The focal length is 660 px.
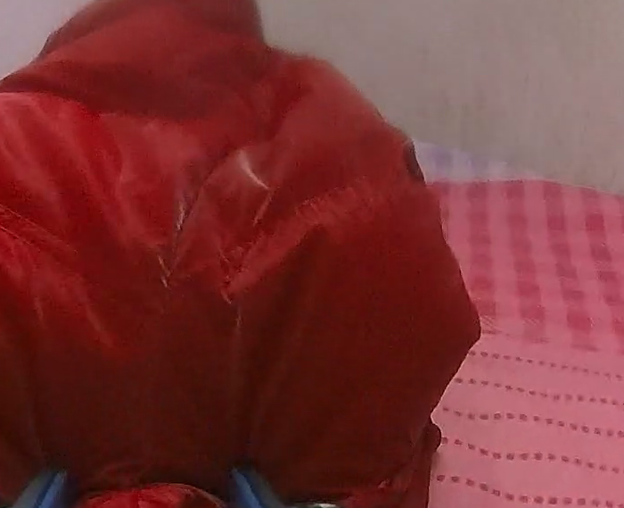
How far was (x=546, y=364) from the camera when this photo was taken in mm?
287

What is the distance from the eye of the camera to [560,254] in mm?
377

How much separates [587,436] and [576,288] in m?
0.113

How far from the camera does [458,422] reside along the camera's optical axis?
257 mm

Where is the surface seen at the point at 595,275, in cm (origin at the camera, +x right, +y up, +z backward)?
(16.1, -0.8, -35.5)

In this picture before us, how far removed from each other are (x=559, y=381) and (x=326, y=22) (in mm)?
297

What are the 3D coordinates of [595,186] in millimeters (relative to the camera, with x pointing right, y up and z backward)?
(196, 49, -431)

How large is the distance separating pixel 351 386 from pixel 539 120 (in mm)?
345

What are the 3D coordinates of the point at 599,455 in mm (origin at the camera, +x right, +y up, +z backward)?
(116, -73, -237)

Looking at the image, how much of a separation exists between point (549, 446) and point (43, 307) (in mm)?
196

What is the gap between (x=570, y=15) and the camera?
39.5 centimetres

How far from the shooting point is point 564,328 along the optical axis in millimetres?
310

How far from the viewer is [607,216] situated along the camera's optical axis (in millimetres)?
403

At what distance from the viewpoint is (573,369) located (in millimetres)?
284

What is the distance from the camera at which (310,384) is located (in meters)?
0.141

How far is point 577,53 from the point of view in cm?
40.3
